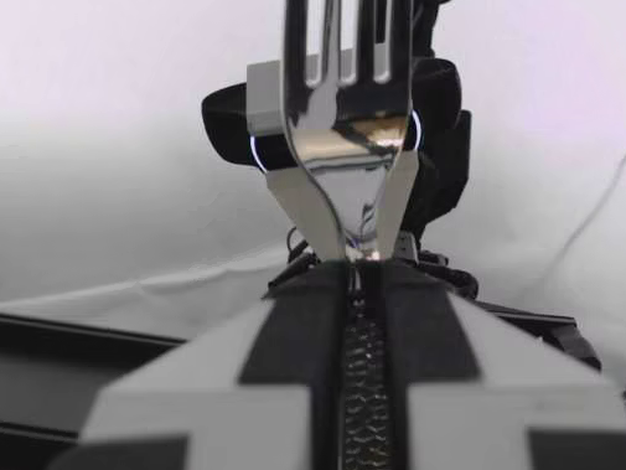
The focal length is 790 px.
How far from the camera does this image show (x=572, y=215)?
2.419 ft

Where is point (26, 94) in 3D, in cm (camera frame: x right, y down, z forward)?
(-26.8, -13.2, 76.3)

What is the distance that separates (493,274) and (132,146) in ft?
1.245

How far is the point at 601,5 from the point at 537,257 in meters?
0.242

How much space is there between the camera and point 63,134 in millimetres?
782

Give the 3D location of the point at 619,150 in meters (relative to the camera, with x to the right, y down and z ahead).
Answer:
(0.279, -0.077, 0.705)

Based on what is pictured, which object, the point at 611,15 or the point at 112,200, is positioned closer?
the point at 611,15

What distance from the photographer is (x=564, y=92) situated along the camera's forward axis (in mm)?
689

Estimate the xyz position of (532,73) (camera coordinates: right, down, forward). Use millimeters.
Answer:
(192, -142, 685)

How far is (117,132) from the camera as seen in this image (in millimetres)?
786

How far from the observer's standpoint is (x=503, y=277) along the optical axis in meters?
0.780

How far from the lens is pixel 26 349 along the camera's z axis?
2.299ft

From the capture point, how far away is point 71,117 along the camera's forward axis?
77.6cm

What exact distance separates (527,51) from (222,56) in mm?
286

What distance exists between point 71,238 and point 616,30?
1.830ft

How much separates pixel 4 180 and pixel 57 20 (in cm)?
16.7

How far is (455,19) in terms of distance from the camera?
0.670 metres

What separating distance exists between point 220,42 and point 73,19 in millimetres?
132

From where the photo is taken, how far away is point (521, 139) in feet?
2.330

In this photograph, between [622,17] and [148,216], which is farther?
[148,216]
